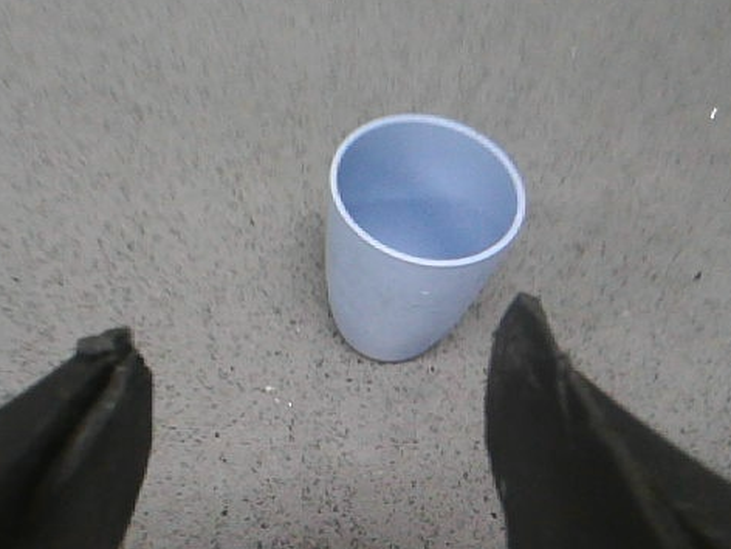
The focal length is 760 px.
**Question:** What's the length of the vector from the point at <296, 107> to the point at <569, 514>? (in cm)
**Answer:** Roughly 40.0cm.

**Question:** Distance of the point at <175, 145> from the lens? (in cm)
**Answer:** Roughly 43.5cm.

**Question:** Give me the range from the camera to the point at <347, 546>. (in cm)
**Answer:** Roughly 32.6cm.

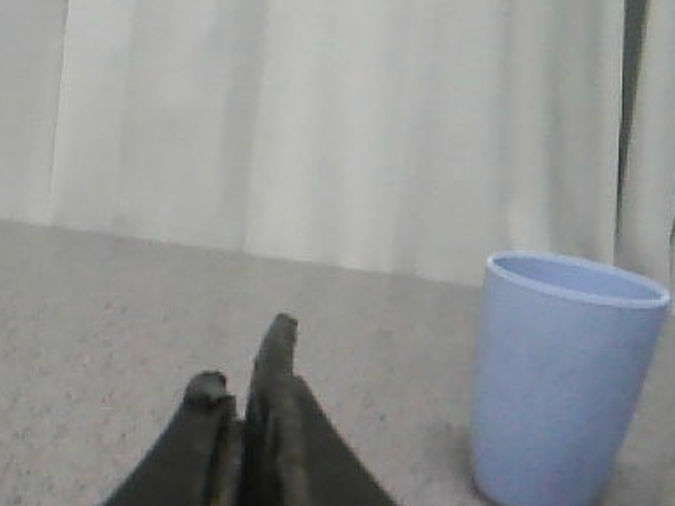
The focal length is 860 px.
**Question:** What's the length of the vector from the point at <182, 57> to the point at <356, 221>? (in cm)
**Answer:** Roughly 21.8cm.

**Question:** Distance of the point at <282, 34> from the lens? (in cm)
**Answer:** Roughly 76.1cm.

**Question:** Give me the range from the camera to the point at <570, 133>. (in cm)
**Answer:** Roughly 79.1cm.

